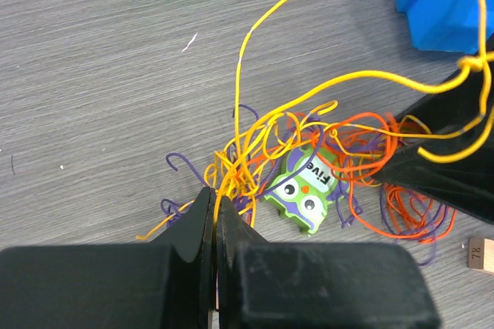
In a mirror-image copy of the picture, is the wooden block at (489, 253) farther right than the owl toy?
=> No
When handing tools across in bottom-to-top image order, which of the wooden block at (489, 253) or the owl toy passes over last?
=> The owl toy
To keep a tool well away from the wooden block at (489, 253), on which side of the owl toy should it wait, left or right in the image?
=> Left
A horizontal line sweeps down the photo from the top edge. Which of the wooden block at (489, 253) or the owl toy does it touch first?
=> The owl toy
